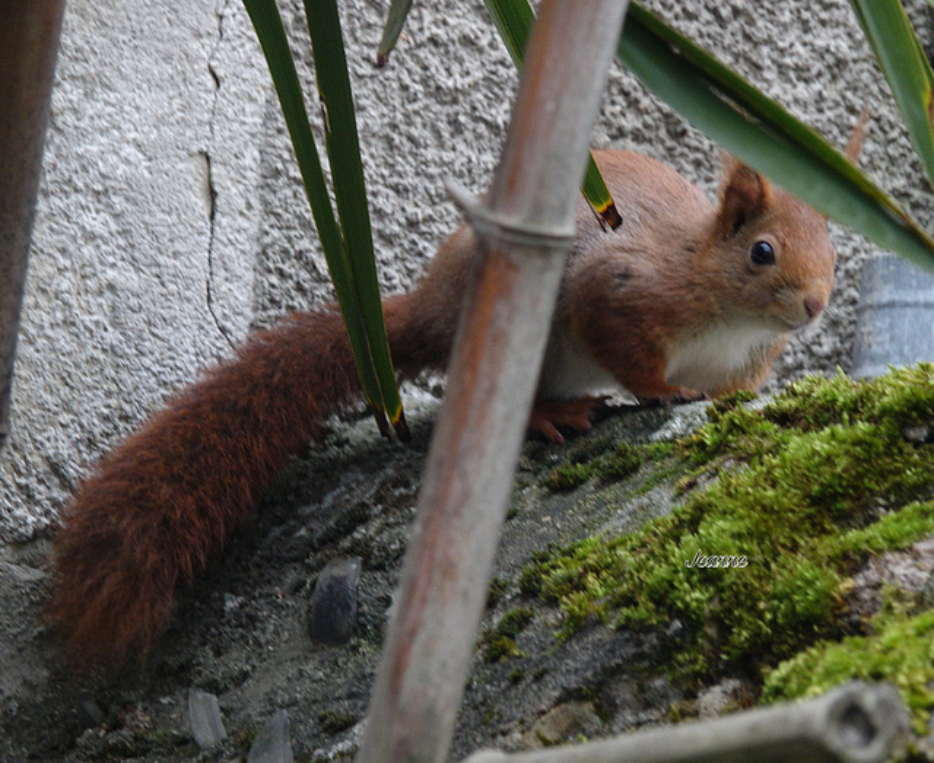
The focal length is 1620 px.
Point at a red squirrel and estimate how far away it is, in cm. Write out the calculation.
Pixel: (301, 372)
Edge pixels: (56, 547), (820, 215)
Apparent size = √((820 - 56)² + (547 - 215)²) = 833 px
Real size ≈ 35.8 cm
Distance = focal length · real size / apparent size = 1620 · 35.8 / 833 = 69.6 cm
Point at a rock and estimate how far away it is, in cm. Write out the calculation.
Pixel: (334, 601)
Edge pixels: (326, 642), (345, 559)
Apparent size = √((345 - 326)² + (642 - 559)²) = 85 px
Real size ≈ 3.2 cm
Distance = focal length · real size / apparent size = 1620 · 3.2 / 85 = 61.0 cm
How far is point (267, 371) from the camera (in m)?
0.676
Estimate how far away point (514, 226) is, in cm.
36.3
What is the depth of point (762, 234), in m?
0.702
